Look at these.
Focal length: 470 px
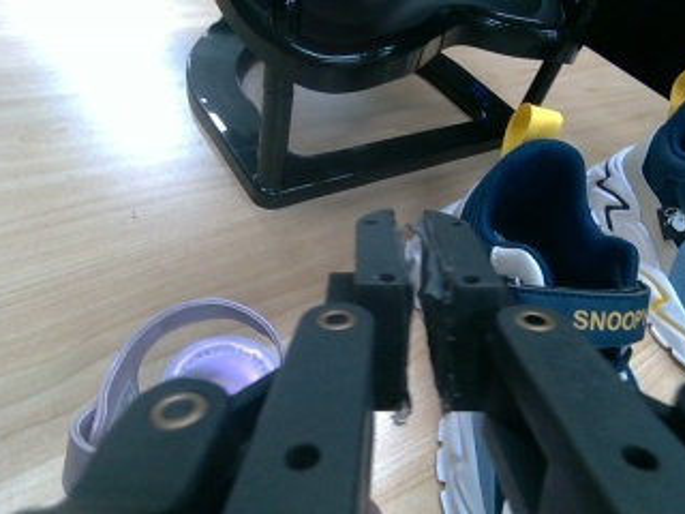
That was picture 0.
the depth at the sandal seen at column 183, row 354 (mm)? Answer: 212
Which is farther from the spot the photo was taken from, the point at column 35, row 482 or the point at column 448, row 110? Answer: point at column 448, row 110
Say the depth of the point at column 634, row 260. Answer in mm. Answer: 184
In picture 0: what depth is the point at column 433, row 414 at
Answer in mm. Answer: 226
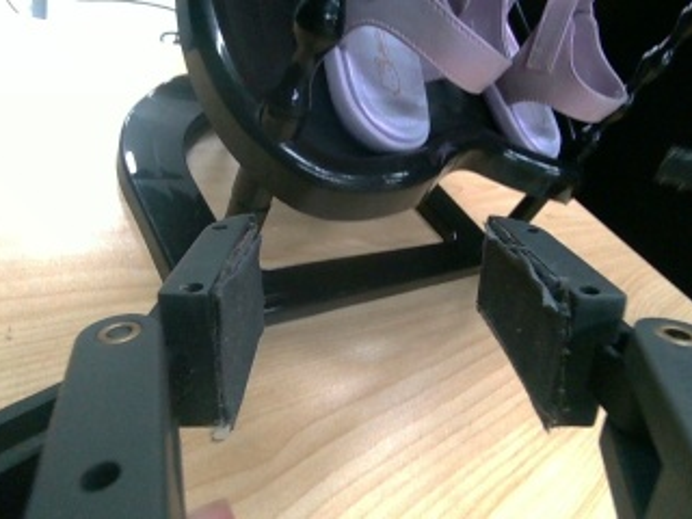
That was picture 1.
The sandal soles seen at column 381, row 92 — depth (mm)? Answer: 193
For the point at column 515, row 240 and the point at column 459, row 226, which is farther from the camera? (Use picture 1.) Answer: point at column 459, row 226
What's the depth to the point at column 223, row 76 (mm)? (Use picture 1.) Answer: 159
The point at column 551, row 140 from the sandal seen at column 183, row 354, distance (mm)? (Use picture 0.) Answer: 196
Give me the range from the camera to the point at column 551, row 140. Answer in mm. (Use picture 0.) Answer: 213
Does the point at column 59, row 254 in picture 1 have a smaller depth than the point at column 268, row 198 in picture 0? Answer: Yep
